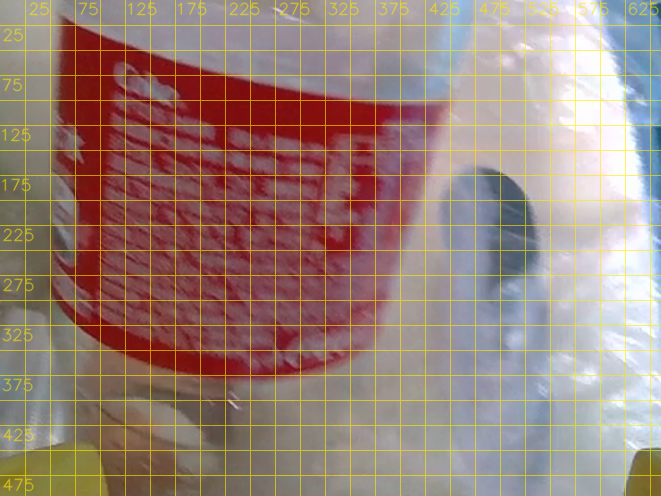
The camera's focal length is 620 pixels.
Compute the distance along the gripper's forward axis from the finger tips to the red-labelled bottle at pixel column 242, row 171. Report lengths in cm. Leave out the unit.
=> 0.8
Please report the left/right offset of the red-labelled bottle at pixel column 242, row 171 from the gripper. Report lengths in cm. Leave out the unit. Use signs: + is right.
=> -1.6
